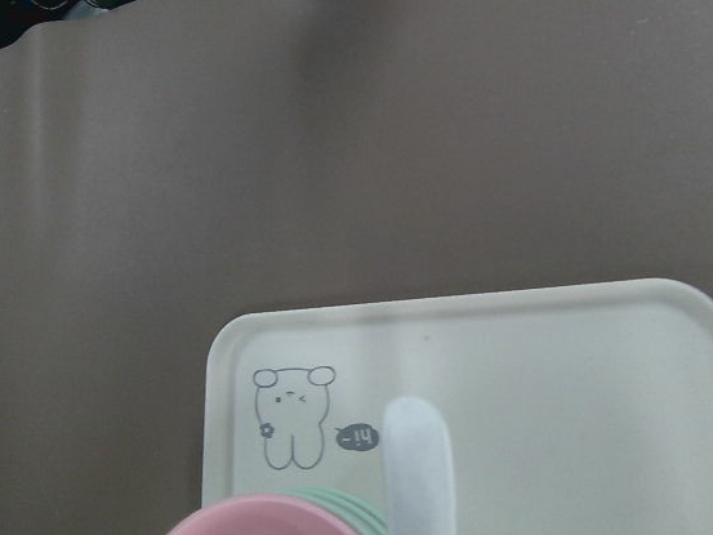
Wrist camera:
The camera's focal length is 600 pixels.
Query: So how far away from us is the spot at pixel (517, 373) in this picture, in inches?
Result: 12.9
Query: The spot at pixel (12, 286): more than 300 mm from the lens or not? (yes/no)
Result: Yes
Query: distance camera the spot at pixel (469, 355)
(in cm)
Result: 34.1
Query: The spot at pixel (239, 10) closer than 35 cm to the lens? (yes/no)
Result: No
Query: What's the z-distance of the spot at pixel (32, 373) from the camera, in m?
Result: 0.480
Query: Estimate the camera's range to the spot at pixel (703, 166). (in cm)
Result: 31.5
